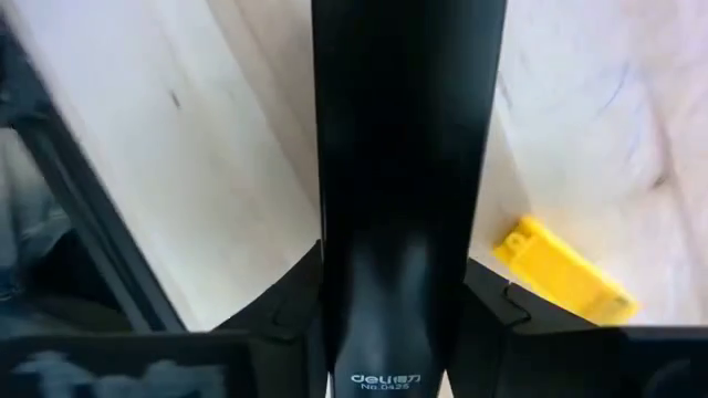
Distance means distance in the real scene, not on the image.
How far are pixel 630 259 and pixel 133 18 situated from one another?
0.606ft

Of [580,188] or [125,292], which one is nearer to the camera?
[580,188]

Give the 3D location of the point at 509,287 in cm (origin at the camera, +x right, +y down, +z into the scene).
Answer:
(3.2, 1.8, 7.3)

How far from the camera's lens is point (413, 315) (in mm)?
74

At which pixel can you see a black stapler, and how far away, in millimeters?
[408,166], 62 millimeters

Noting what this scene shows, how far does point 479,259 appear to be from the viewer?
0.410 feet

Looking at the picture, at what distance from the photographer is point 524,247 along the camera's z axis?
4.41 inches

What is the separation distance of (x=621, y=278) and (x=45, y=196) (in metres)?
0.21

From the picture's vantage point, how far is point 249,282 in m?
0.14

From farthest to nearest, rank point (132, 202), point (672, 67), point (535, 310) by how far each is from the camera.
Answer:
point (132, 202) > point (672, 67) > point (535, 310)

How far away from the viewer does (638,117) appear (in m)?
0.11

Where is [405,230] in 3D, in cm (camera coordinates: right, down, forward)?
(1.0, 0.6, 6.7)

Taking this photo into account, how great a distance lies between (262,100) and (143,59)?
4.3 centimetres

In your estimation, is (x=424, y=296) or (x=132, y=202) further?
(x=132, y=202)

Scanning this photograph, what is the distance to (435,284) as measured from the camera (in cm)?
7.2

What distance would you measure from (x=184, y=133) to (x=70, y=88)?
0.144 ft

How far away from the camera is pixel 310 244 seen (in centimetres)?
13.0

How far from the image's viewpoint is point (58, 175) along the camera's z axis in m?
0.13
